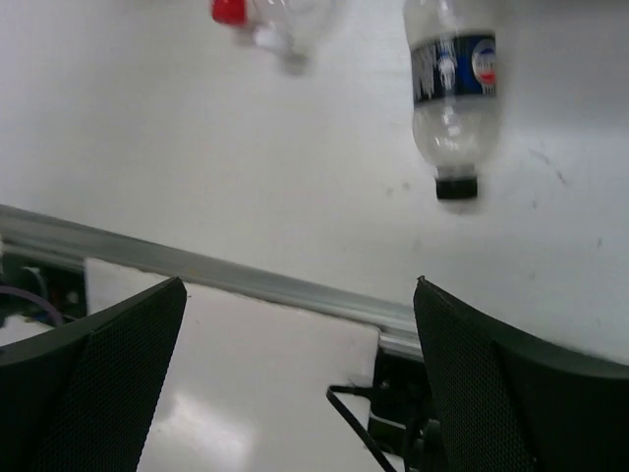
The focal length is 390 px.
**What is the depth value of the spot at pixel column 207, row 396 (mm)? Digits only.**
471

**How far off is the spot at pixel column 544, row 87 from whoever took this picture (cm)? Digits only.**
27.7

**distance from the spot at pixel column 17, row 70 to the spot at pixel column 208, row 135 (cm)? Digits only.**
33.9

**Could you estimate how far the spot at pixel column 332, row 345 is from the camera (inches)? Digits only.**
15.2

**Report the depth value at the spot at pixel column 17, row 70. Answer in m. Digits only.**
0.522

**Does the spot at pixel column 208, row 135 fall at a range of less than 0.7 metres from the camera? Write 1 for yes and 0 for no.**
1

